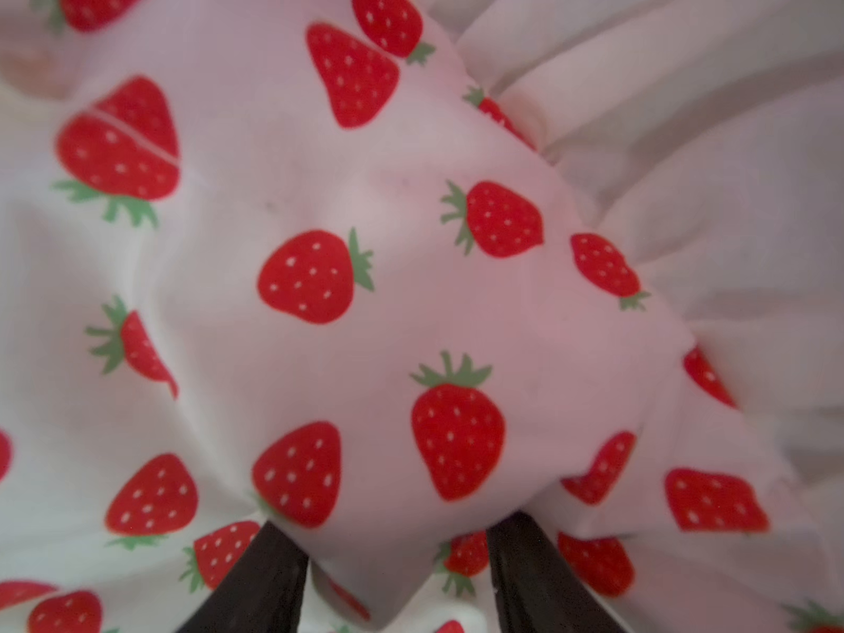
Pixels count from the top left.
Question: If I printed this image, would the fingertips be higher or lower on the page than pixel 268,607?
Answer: Higher

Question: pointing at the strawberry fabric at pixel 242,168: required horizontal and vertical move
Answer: Left: 2.8 cm, up: 8.1 cm

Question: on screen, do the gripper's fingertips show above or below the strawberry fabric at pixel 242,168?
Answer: Below

